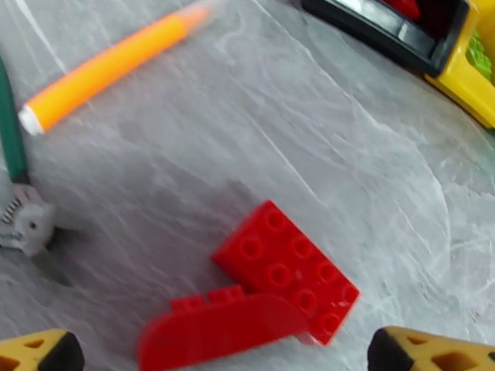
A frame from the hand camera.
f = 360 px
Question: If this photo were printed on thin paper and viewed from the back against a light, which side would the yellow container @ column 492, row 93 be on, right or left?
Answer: left

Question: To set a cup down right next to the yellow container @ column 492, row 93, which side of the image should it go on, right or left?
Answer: right

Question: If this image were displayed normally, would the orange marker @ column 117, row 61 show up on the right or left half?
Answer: left

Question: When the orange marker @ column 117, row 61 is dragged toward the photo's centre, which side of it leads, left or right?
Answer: right

